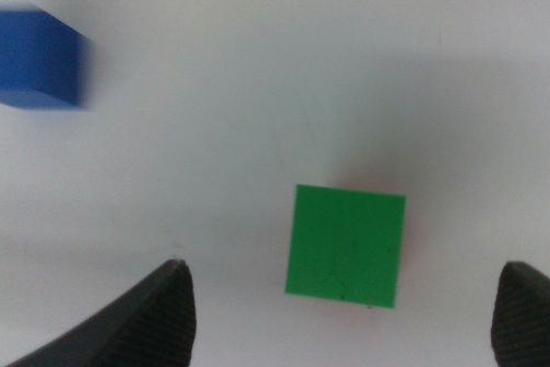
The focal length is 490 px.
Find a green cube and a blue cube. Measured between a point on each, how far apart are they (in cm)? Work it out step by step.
Green cube: pixel (348, 221), depth ~ 22.1 cm
Blue cube: pixel (27, 48), depth ~ 29.7 cm
Offset in the image plane ~ 21.0 cm
Depth offset = 29.7 - 22.1 = 7.6 cm
Straight-line distance = sqrt(offset in the image plane**2 + depth offset**2) = sqrt(21.0**2 + 7.6**2) = 22.3 cm
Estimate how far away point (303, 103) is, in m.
0.331
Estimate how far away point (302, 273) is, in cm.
22.0
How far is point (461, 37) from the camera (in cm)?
32.3
